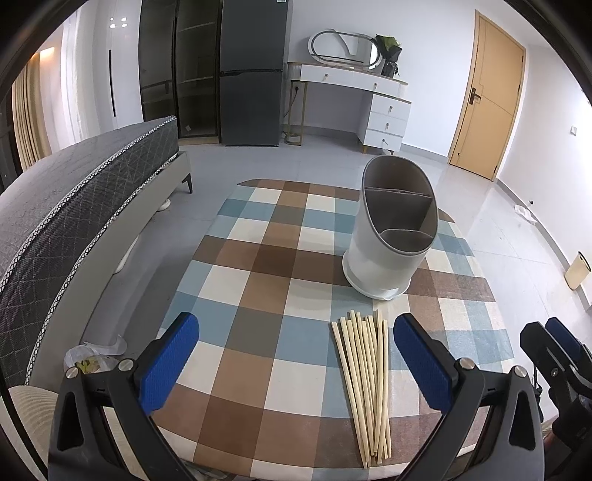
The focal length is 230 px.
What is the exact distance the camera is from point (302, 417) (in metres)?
0.199

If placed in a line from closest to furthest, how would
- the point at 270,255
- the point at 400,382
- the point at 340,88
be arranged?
the point at 400,382
the point at 270,255
the point at 340,88

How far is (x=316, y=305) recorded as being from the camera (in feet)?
1.007

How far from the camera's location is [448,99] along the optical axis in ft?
5.118

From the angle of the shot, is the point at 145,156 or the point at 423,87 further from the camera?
the point at 423,87

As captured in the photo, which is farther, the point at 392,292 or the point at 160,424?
the point at 392,292

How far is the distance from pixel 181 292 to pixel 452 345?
40.9 centimetres

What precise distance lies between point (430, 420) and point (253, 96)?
1861mm

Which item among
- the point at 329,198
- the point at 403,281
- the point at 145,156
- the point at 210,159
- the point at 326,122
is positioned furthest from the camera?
the point at 326,122

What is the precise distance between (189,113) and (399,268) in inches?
79.53

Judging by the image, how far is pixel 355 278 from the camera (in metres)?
0.312

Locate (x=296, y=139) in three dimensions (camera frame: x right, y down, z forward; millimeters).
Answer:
(11, -977, 1808)

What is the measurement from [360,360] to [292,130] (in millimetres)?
2155

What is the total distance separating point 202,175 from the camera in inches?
50.27

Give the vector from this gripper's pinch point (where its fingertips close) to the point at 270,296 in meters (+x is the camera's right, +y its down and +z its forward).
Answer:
(-0.034, 0.026, 0.181)

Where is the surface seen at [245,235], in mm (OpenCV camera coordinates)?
(-88, -30, 396)

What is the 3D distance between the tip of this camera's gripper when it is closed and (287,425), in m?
0.160

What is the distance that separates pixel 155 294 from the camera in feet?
2.187

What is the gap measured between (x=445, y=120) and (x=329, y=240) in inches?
97.42

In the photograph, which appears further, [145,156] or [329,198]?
[145,156]

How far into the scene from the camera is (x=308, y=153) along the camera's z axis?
1627 mm

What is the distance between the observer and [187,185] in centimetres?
118.5

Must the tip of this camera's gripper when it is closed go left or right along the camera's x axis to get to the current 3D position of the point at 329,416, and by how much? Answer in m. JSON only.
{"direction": "right", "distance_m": 0.038}

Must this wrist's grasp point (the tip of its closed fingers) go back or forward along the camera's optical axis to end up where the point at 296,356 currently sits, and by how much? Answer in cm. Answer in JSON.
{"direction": "forward", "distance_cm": 12.1}

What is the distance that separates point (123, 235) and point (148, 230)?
297 millimetres

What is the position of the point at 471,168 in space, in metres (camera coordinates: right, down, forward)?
(2.177, -1.046, 2.058)

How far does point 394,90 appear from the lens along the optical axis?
4.263 feet
